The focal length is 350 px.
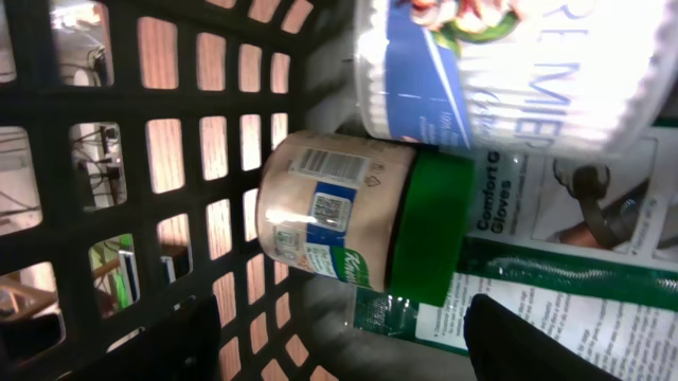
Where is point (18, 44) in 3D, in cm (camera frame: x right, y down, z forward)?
(-7.4, -3.3, 7.8)

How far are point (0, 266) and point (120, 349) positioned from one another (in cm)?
4.6

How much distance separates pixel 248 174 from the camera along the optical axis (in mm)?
161

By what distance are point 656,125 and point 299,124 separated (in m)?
0.161

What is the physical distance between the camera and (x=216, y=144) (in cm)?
14.0

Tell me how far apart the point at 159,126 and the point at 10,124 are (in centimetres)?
4.0

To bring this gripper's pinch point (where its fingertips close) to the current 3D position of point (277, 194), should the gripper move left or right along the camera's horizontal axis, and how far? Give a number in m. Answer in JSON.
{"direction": "left", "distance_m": 0.025}

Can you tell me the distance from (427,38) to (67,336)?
0.134 meters

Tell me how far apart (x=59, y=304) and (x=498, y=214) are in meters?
0.173

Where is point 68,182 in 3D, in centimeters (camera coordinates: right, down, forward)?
(-7.4, -0.2, 9.2)

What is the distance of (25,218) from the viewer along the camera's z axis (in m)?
0.086

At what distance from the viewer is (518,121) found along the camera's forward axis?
104 millimetres

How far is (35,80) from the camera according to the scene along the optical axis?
82 millimetres

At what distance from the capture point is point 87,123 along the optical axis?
94 mm

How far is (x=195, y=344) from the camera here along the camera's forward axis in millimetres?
81

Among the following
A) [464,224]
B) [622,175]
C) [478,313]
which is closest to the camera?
[478,313]

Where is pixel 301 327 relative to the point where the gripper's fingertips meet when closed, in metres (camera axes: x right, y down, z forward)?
(-0.024, 0.053, 0.124)

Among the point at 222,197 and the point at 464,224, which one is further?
the point at 222,197

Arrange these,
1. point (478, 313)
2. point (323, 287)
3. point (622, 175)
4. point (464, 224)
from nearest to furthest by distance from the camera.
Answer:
point (478, 313) < point (464, 224) < point (622, 175) < point (323, 287)

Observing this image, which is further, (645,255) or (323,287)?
(323,287)

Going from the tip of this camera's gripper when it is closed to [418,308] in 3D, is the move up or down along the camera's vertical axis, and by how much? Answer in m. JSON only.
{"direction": "down", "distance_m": 0.033}

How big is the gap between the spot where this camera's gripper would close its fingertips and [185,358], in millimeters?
39

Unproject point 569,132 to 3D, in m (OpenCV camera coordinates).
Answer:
(0.068, -0.017, 0.102)

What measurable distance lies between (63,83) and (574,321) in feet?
0.722

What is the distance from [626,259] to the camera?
0.494 feet

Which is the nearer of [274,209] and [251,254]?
[274,209]

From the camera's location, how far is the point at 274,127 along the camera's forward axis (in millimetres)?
175
